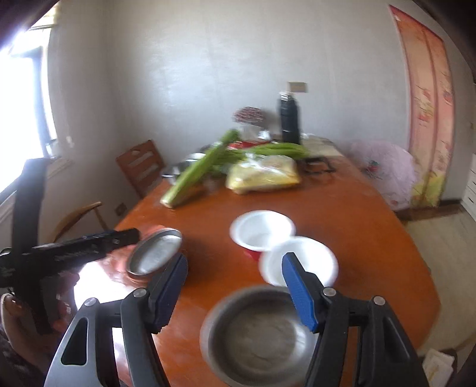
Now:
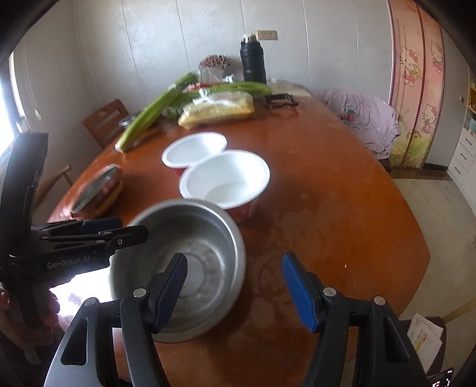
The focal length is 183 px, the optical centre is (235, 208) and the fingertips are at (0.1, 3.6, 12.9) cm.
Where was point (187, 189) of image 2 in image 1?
[270, 275]
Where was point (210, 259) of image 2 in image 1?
[287, 328]
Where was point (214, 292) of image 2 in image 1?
[289, 353]
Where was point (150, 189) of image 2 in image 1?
[212, 259]
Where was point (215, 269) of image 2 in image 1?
[293, 336]
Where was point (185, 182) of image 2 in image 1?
[267, 269]
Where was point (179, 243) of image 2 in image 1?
[261, 318]
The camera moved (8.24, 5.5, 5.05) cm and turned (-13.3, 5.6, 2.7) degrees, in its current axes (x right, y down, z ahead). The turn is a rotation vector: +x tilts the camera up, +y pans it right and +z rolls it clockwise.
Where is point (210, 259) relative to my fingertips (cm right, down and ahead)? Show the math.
In image 1: (287, 328)
Lens distortion: too large to triangulate
Depth ≈ 18.9 cm
Right of the camera ≈ -2.7 cm
Down from the camera ≈ 5.5 cm
Offset = (right, down, depth) - fingertips = (-2.7, 5.5, 18.9) - (0.1, 3.6, 12.9) = (-2.8, 1.9, 6.0) cm
Between the fingers? no
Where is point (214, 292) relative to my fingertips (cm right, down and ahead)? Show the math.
In image 1: (289, 353)
Lens distortion: too large to triangulate
Depth ≈ 17.1 cm
Right of the camera ≈ -2.2 cm
Down from the camera ≈ 8.5 cm
Offset = (right, down, depth) - fingertips = (-2.2, 8.5, 17.1) - (0.1, 3.6, 12.9) = (-2.3, 4.9, 4.2) cm
Between the fingers? no
